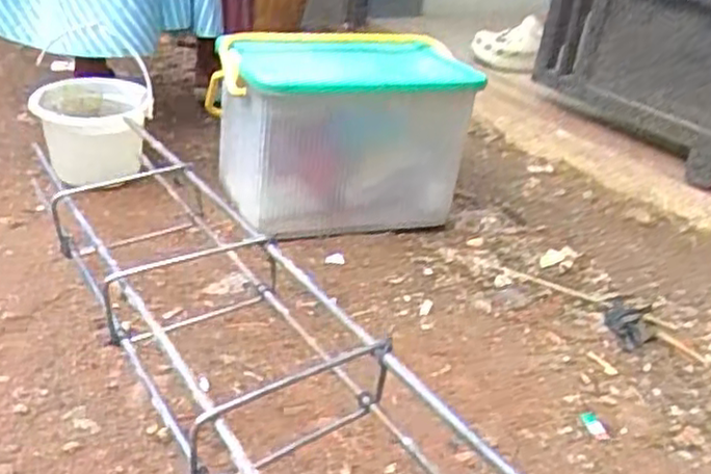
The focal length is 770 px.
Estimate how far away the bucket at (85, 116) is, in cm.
121.9
